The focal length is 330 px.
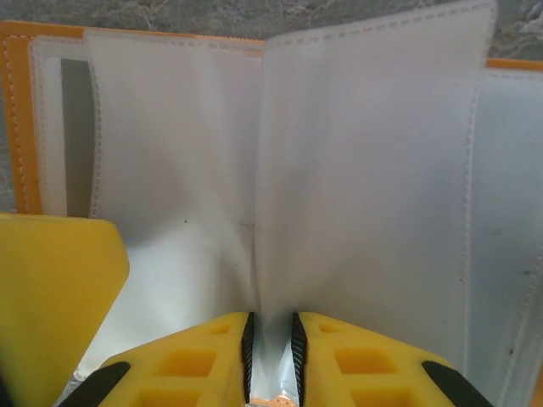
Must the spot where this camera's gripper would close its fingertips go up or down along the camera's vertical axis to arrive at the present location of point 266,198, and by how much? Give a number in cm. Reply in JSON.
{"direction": "up", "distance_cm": 3.6}

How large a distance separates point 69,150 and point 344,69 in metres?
0.08

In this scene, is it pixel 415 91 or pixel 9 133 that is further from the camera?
pixel 9 133

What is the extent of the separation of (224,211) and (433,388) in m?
0.06

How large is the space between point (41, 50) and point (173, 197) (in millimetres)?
55

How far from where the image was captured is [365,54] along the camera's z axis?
7.4 cm

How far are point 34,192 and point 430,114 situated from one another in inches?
4.46

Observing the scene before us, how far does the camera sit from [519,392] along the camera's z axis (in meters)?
0.08

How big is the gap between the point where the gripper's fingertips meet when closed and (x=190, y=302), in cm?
2.5

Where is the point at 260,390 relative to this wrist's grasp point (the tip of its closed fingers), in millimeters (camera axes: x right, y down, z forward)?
(-5, 20, 2)

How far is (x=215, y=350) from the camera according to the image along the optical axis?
68mm

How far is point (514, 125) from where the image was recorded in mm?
72

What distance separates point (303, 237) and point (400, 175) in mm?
28

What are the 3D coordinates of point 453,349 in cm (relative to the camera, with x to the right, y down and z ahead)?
(4.5, 3.8, 8.3)

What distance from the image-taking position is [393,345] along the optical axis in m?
0.07

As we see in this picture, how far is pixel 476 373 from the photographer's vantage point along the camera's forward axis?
0.278 ft

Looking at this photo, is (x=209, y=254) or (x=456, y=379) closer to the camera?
(x=456, y=379)

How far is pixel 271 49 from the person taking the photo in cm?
7.9

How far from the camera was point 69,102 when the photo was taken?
0.09 meters

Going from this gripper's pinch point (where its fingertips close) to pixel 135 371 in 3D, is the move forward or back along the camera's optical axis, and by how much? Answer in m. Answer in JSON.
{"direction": "back", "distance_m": 0.034}

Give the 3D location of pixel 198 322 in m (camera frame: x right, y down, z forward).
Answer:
(-0.022, 0.036, 0.096)

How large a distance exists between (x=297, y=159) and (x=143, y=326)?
69 millimetres

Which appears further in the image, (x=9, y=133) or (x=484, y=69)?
(x=9, y=133)

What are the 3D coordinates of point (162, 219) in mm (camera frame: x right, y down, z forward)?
(-31, 5, 91)

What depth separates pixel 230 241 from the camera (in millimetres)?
88
